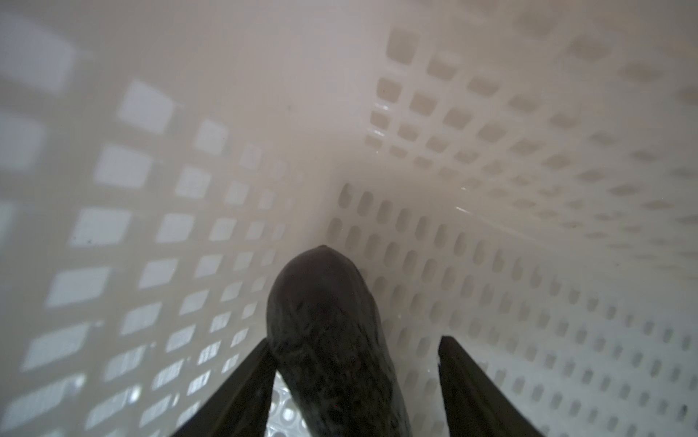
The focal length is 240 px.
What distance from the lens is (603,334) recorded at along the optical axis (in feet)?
0.382

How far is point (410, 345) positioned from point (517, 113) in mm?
100

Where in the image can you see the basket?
[490,151]

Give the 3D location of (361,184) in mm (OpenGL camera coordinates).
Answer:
(2, 12, -116)

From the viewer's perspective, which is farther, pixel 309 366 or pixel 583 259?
pixel 583 259

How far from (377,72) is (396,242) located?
72 millimetres

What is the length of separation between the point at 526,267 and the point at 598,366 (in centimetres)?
5.7

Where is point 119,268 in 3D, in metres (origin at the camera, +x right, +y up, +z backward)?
(-0.054, -0.012, -0.055)

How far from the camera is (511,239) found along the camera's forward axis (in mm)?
116

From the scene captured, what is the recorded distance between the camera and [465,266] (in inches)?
4.56

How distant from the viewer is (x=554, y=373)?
0.386 ft

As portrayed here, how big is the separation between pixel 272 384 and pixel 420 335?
67 millimetres

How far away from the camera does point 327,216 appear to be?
11.6 cm

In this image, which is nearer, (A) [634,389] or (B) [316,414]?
(B) [316,414]

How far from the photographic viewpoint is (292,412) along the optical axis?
116 mm

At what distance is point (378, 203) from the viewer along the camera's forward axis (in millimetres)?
116

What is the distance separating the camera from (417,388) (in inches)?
4.59

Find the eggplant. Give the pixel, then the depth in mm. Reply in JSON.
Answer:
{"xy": [325, 322], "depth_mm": 81}

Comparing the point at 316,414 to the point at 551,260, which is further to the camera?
the point at 551,260
